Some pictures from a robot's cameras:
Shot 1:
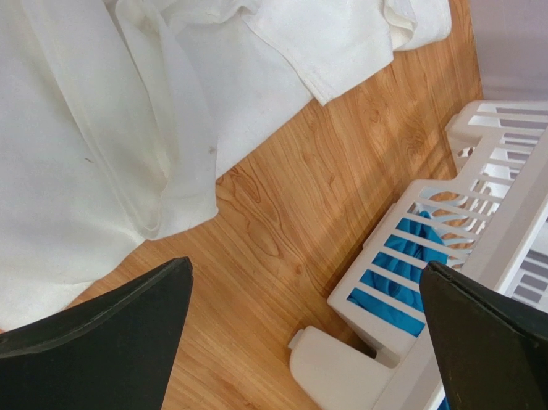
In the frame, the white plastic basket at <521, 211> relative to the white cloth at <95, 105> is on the right.
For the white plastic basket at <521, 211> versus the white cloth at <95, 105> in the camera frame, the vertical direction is down.
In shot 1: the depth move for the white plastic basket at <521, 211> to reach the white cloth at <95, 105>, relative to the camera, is closer
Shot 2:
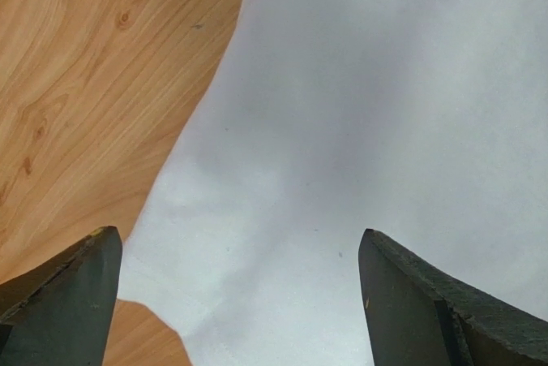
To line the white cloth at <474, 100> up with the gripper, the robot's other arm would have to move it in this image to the left.
